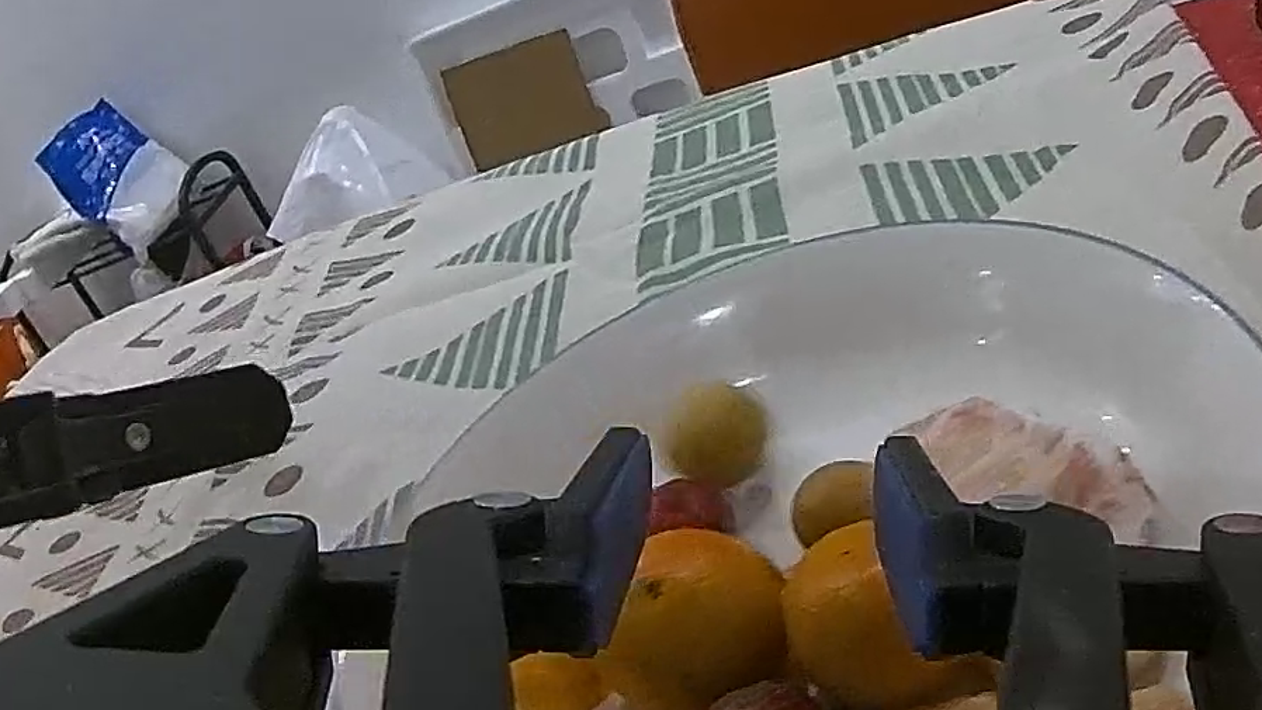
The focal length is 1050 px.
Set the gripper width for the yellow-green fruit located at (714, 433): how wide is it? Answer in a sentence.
The breadth of the yellow-green fruit located at (714, 433) is about 0.024 metres.
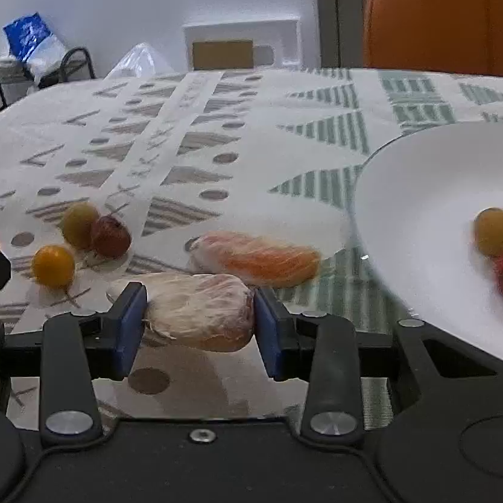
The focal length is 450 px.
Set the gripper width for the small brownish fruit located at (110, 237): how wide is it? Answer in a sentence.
The breadth of the small brownish fruit located at (110, 237) is about 0.023 metres.
